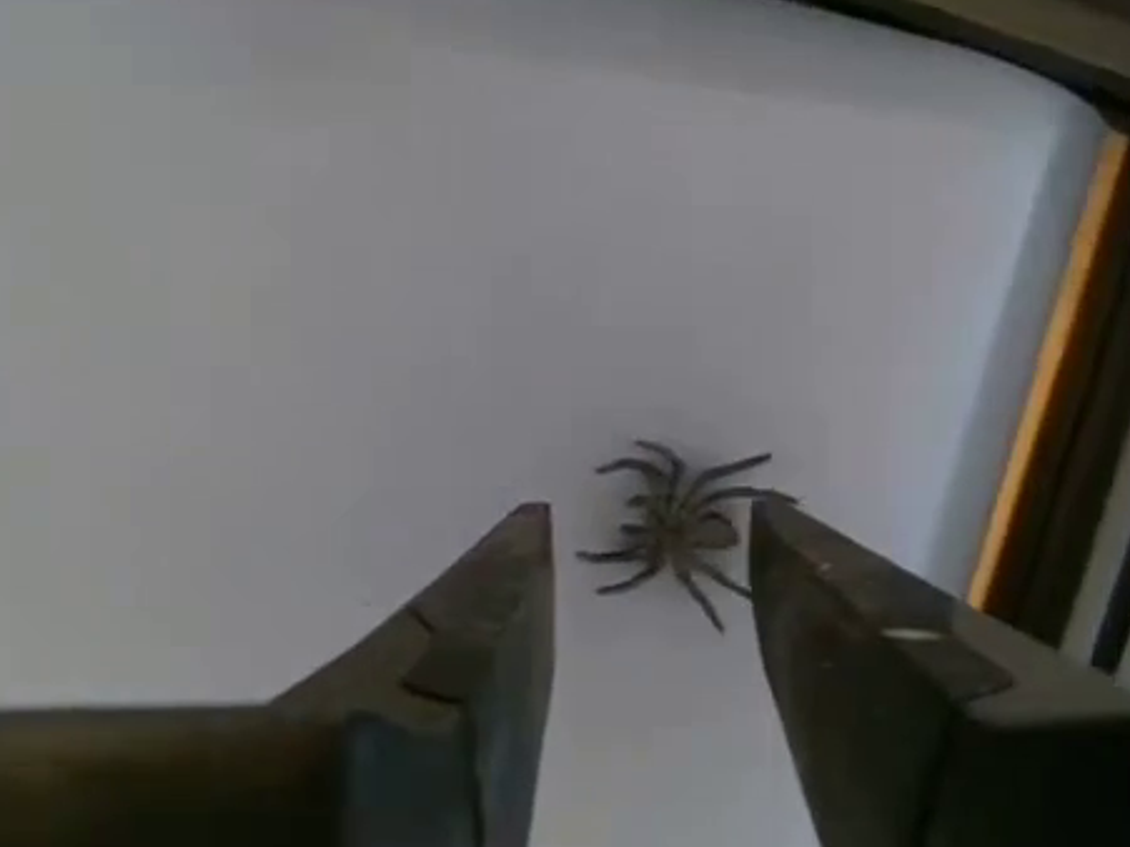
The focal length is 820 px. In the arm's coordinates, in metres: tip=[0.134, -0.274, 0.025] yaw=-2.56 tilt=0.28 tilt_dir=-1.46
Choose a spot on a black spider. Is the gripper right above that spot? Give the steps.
Black spider: at (685, 527)
Where the gripper would land: (605, 498)
Gap right in the picture ≈ 0.014 m
Gap up in the picture ≈ -0.006 m
Picture right, in the arm's axes = (cos(yaw), sin(yaw)) = (cos(-2.56), sin(-2.56)) = (-0.836, -0.549)
Picture up, in the arm's axes = (-sin(yaw), cos(yaw)) = (0.549, -0.836)
Move = gap right × picture right + gap up × picture up = 0.014 × (-0.836, -0.549) + (-0.006) × (0.549, -0.836) = (-0.015, -0.003) m
New position = tip + move = (0.134, -0.274) + (-0.015, -0.003) = (0.119, -0.277) m
Length of the move = √((-0.015)² + (-0.003)²) = 0.015 m
Lined up (within 0.02 m)? 0.015 < 0.02, so yes
